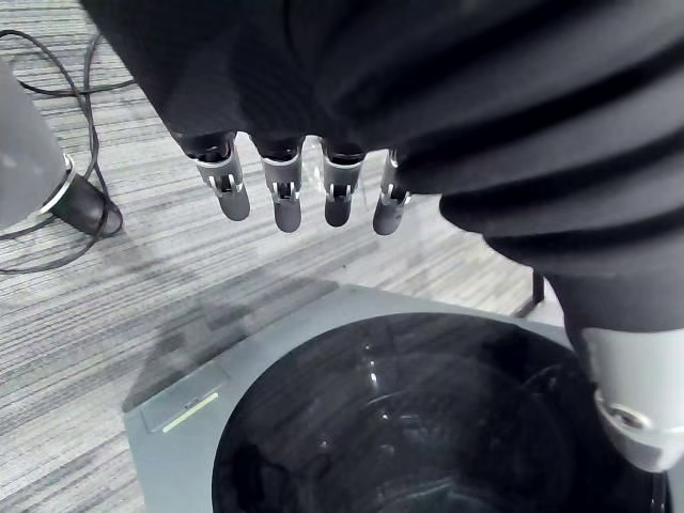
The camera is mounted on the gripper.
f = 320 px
From the camera, how far is the point at (310, 30), in centimetres? Just the number.
6.0

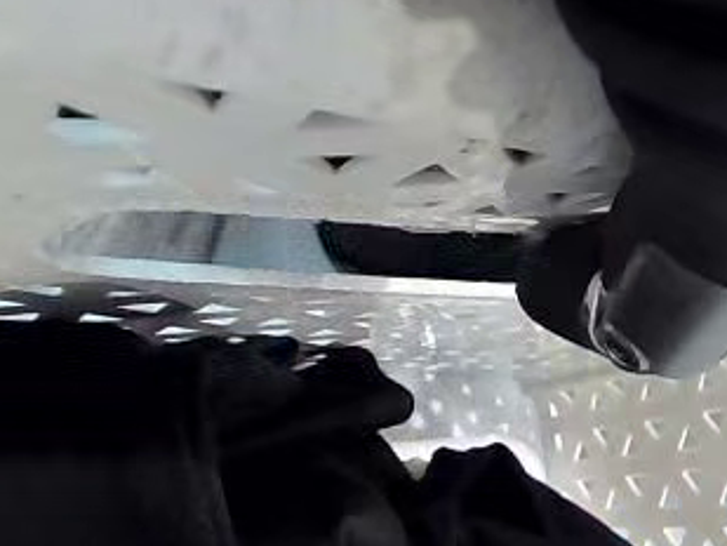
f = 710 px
From the camera, how far is the point at (262, 140), in centimetres? Just the number.
7.4

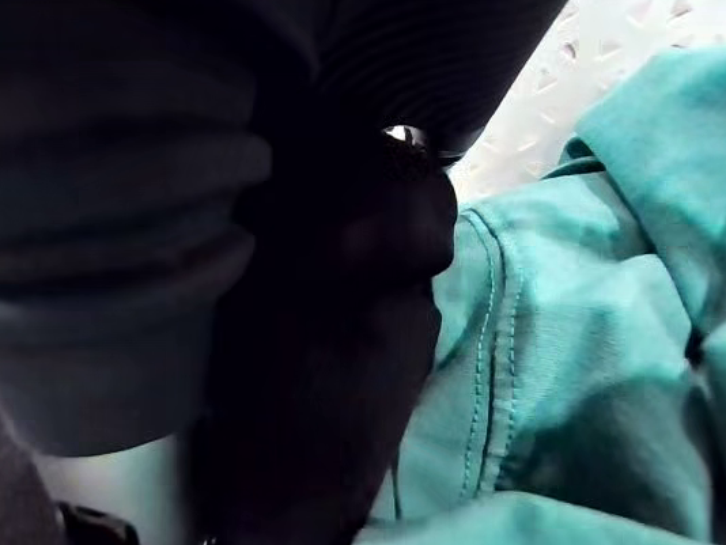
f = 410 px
From the camera, how far is the point at (445, 445), in centimetres? Just the number.
8.7

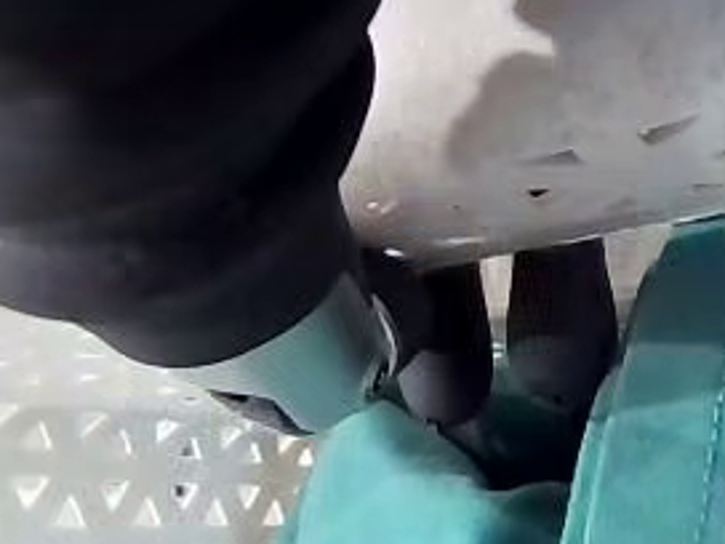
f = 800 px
From the camera, how far is the point at (83, 374), in centimetres? Just the number.
16.8

